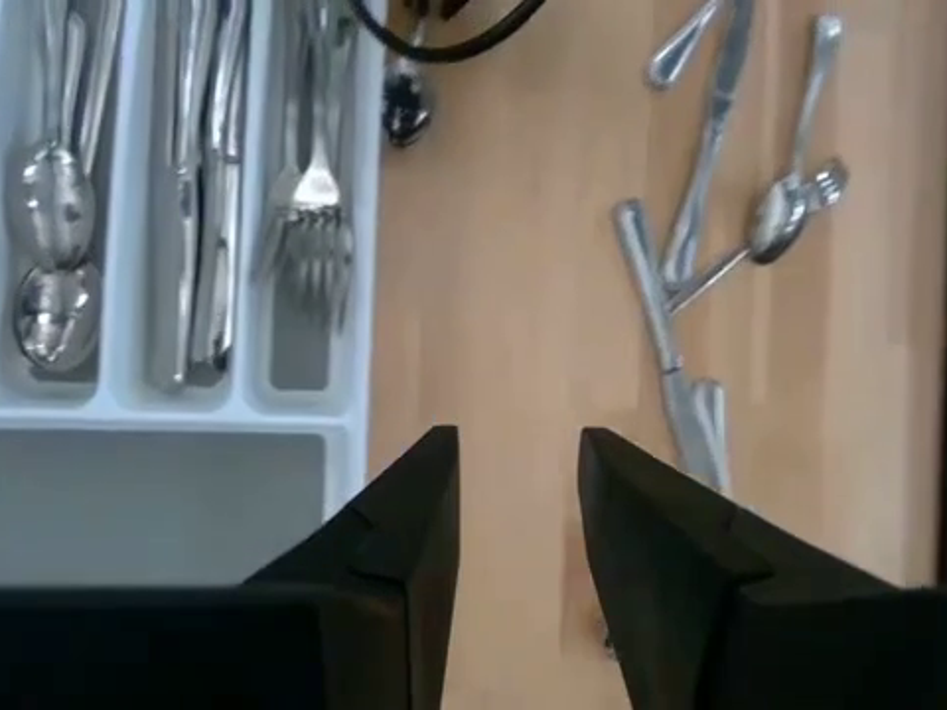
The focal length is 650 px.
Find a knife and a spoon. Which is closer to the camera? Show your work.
Knife: pixel (685, 235), depth ~ 41.1 cm
Spoon: pixel (58, 294), depth ~ 31.0 cm
Compare the depths: 31.0 < 41.1
Closer to the camera: spoon
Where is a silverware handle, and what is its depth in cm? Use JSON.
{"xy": [93, 129], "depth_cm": 32.4}
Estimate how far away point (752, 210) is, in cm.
42.5
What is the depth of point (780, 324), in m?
0.431
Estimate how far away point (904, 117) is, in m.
0.453
